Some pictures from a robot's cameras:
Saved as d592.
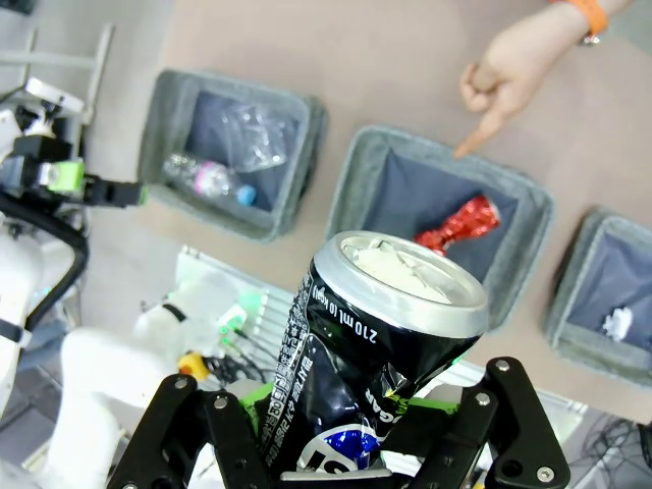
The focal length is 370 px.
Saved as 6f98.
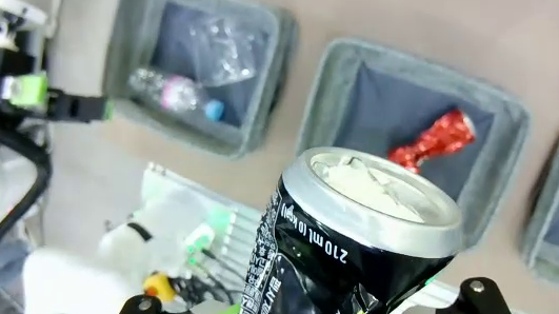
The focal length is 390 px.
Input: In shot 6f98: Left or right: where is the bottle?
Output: left
